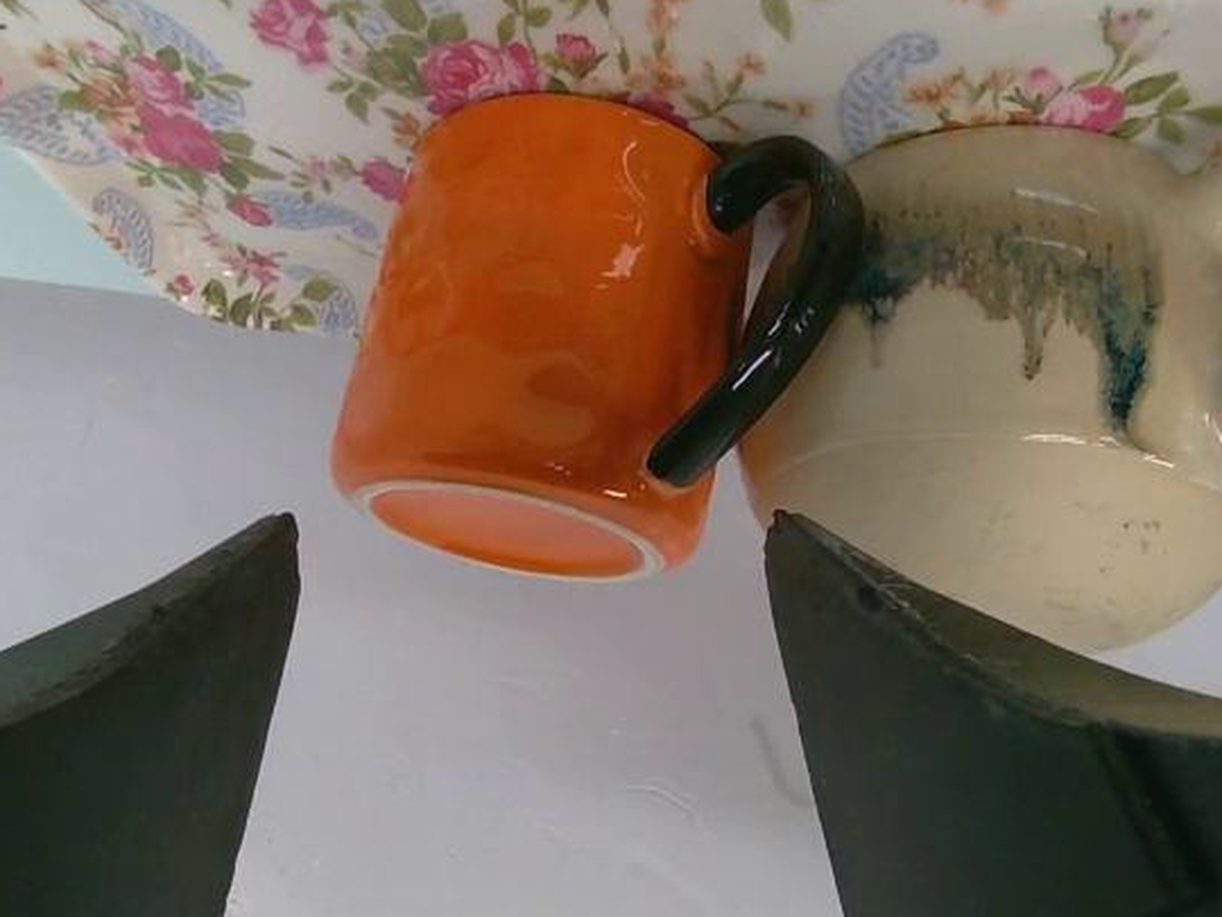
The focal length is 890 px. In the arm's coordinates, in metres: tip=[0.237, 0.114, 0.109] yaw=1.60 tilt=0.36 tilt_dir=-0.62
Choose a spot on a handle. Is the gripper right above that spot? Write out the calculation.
Handle: at (795, 309)
Going straight down, the gripper lands at: (607, 208)
Gap right in the picture ≈ 0.038 m
Gap up in the picture ≈ 0.004 m
Picture right, in the arm's axes = (cos(yaw), sin(yaw)) = (cos(1.60), sin(1.60)) = (-0.029, 1.000)
Picture up, in the arm's axes = (-sin(yaw), cos(yaw)) = (-1.000, -0.029)
Move = gap right * picture right + gap up * picture up = 0.038 * (-0.029, 1.000) + 0.004 * (-1.000, -0.029) = (-0.005, 0.038) m
Goal = tip + move = (0.237, 0.114) + (-0.005, 0.038) = (0.232, 0.152) m
Distance to move = sqrt((-0.005)^2 + 0.038^2) = 0.038 m
Lined up (within 0.02 m)? 0.038 >= 0.02, so no
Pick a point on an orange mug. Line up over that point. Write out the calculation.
Orange mug: at (548, 397)
Going straight down, the gripper lands at: (607, 208)
Gap right in the picture ≈ -0.003 m
Gap up in the picture ≈ -0.008 m
Picture right, in the arm's axes = (cos(yaw), sin(yaw)) = (cos(1.60), sin(1.60)) = (-0.029, 1.000)
Picture up, in the arm's axes = (-sin(yaw), cos(yaw)) = (-1.000, -0.029)
Move = gap right * picture right + gap up * picture up = -0.003 * (-0.029, 1.000) + (-0.008) * (-1.000, -0.029) = (0.008, -0.003) m
Goal = tip + move = (0.237, 0.114) + (0.008, -0.003) = (0.245, 0.111) m
Distance to move = sqrt(0.008^2 + (-0.003)^2) = 0.009 m
Lined up already (within 0.02 m)? 0.009 < 0.02, so yes
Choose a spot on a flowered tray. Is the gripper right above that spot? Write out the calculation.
Flowered tray: at (222, 53)
Going straight down, the gripper lands at: (607, 208)
Gap right in the picture ≈ -0.093 m
Gap up in the picture ≈ -0.005 m (measured in the arm's xy plane; from this camera angle, the point appears above the landing spot)
Picture right, in the arm's axes = (cos(yaw), sin(yaw)) = (cos(1.60), sin(1.60)) = (-0.029, 1.000)
Picture up, in the arm's axes = (-sin(yaw), cos(yaw)) = (-1.000, -0.029)
Move = gap right * picture right + gap up * picture up = -0.093 * (-0.029, 1.000) + (-0.005) * (-1.000, -0.029) = (0.008, -0.093) m
Goal = tip + move = (0.237, 0.114) + (0.008, -0.093) = (0.245, 0.021) m
Distance to move = sqrt(0.008^2 + (-0.093)^2) = 0.093 m
Lined up (within 0.02 m)? 0.093 >= 0.02, so no
